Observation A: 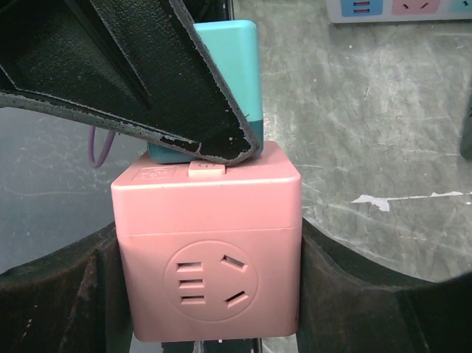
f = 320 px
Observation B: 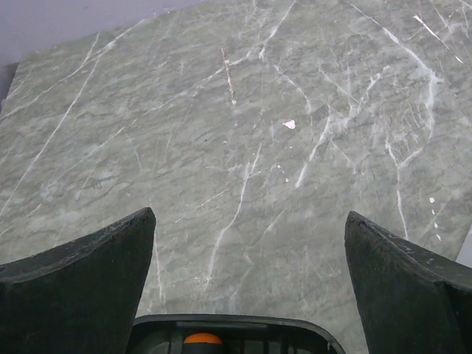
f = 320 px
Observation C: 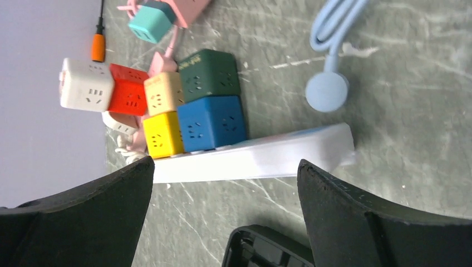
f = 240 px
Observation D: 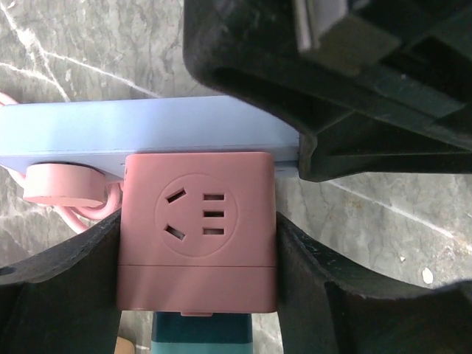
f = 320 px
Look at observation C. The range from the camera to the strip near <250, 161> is 0.21 m.
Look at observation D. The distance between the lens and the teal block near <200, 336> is 0.12 m.
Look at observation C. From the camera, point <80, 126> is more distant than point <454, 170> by 0.38 m.
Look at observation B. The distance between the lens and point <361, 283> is 0.12 m.
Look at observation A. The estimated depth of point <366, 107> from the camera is 0.30 m.
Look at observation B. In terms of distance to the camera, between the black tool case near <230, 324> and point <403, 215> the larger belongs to point <403, 215>.
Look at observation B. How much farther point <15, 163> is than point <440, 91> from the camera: 0.07 m.
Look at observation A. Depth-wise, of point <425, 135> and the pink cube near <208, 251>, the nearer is the pink cube near <208, 251>.
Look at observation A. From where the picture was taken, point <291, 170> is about 0.10 m away.
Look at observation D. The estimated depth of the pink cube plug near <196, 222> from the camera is 0.12 m.
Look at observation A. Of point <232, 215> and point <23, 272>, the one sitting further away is point <232, 215>.
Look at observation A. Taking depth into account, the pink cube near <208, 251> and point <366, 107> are 0.26 m apart.
